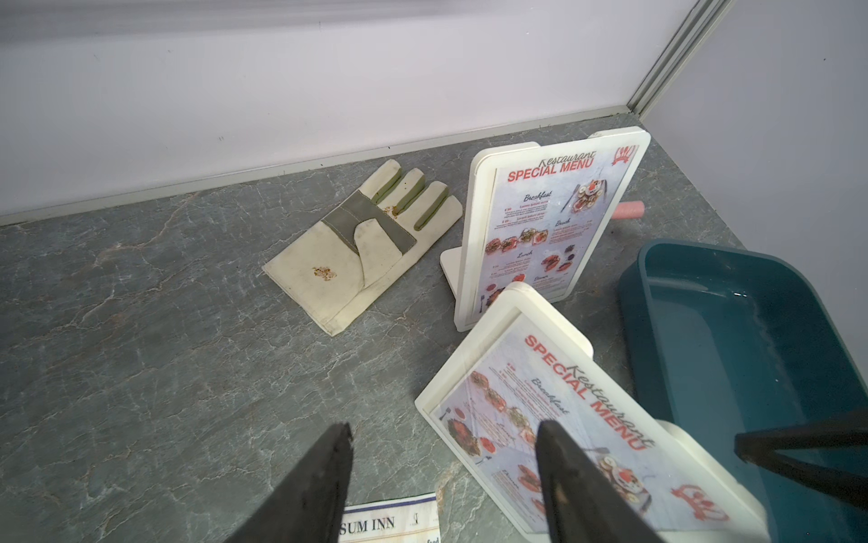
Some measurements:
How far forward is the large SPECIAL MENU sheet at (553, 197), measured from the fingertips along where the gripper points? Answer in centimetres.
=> 21.2
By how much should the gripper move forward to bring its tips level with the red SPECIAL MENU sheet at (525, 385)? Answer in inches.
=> 3.1
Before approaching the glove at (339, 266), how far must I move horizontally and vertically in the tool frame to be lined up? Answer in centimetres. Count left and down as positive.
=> (12.8, 9.1)
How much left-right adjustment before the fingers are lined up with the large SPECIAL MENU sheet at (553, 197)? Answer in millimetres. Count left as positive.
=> -105
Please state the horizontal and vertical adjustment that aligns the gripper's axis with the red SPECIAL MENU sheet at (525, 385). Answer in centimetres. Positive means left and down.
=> (-5.6, 6.3)
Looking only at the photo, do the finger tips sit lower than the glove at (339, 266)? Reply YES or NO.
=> YES
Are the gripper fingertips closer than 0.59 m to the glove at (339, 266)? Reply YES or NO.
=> YES
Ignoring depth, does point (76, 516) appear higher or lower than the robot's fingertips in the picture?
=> lower
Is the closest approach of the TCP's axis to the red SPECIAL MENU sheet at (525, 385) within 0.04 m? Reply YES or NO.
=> NO
